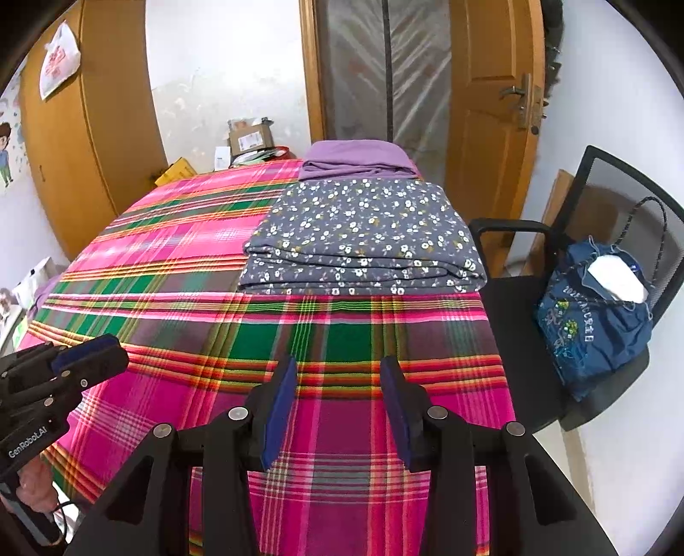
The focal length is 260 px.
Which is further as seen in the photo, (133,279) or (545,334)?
(545,334)

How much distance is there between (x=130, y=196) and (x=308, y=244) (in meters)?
1.43

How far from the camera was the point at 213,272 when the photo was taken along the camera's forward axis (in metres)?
0.28

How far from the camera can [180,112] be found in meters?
1.06

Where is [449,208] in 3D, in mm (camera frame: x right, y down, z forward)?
(128, -102, 282)

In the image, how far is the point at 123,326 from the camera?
0.23 metres

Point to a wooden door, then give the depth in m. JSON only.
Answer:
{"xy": [483, 107], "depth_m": 0.800}

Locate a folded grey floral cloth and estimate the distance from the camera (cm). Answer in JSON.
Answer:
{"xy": [364, 240], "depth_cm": 24.6}

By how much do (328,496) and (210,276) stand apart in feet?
0.83

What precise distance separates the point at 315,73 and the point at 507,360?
1.44 meters

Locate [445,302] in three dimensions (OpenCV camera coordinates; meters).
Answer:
(0.093, 0.007, 0.225)

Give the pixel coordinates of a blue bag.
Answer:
(594,317)

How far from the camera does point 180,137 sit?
117.3 cm

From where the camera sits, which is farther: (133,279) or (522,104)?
(522,104)

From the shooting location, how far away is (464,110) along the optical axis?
1.06 m

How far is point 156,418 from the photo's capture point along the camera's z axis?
0.509 feet

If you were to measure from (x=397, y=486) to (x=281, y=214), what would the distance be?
0.28 meters

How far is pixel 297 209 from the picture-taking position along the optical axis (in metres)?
0.30

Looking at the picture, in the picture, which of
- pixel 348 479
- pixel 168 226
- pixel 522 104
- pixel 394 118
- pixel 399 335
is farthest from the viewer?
pixel 394 118

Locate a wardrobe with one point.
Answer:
[90, 128]

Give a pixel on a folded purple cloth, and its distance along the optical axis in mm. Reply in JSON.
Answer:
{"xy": [355, 158], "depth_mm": 459}

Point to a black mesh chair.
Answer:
(607, 223)

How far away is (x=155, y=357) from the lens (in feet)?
0.65
